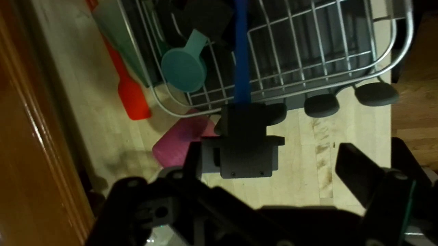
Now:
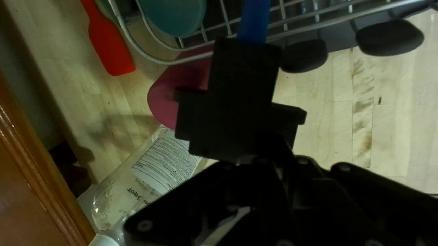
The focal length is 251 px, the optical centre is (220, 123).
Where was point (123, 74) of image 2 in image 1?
[141, 119]
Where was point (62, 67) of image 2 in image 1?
[92, 112]
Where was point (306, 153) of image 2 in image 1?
[283, 185]
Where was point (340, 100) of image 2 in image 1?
[305, 144]
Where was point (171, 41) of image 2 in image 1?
[183, 99]
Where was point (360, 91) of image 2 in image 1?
[319, 137]
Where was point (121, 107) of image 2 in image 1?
[136, 144]
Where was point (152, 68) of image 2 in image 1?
[165, 117]
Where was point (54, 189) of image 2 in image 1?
[81, 209]
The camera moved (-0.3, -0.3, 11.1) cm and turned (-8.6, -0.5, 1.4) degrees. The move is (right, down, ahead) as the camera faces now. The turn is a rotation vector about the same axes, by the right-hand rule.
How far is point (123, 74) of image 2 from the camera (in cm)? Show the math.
Same point in image 1: (141, 119)
Lens distortion: small
With the camera's turn undone = (141, 119) rotated by (8.6, 0.5, -1.4) degrees = (142, 83)
Disparity in x = 142 - 123 = 19 px
Pixels from centre = 142 - 220 = -78 px
Depth = (focal length * move right - pixels from centre * move ahead) / disparity = (251 * (-0.3) - (-78) * 11.1) / 19 = (-75.3 - (-865.8)) / 19 = 790.5 / 19 = 41.6 cm
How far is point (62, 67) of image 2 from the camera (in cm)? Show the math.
Same point in image 1: (92, 112)
Lens distortion: small
With the camera's turn undone = (92, 112) rotated by (8.6, 0.5, -1.4) degrees = (92, 77)
Disparity in x = 92 - 62 = 30 px
Pixels from centre = 92 - 220 = -128 px
Depth = (focal length * move right - pixels from centre * move ahead) / disparity = (251 * (-0.3) - (-128) * 11.1) / 30 = (-75.3 - (-1420.8)) / 30 = 1345.5 / 30 = 44.9 cm
